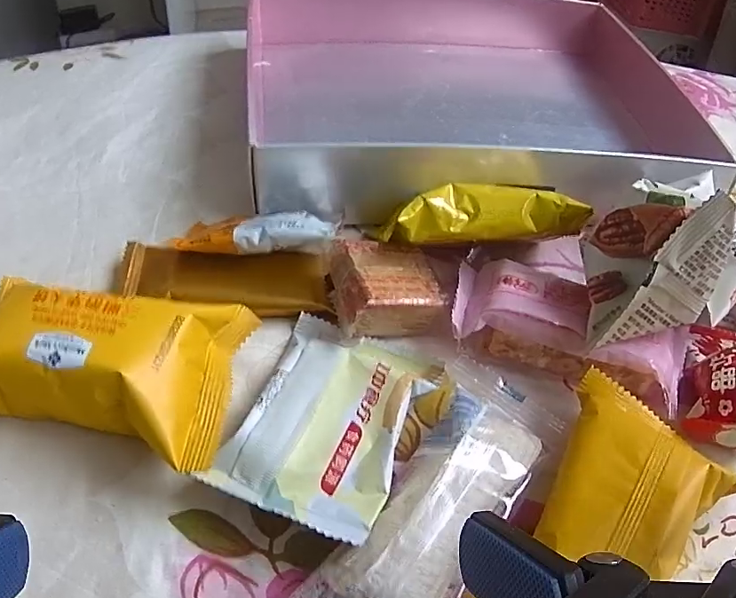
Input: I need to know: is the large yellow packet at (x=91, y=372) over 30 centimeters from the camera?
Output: Nope.
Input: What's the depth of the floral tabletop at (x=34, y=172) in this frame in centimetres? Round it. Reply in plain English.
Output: 33 centimeters, roughly.
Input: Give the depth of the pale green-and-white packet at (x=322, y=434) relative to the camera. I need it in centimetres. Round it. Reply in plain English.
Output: It's roughly 22 centimeters from the lens.
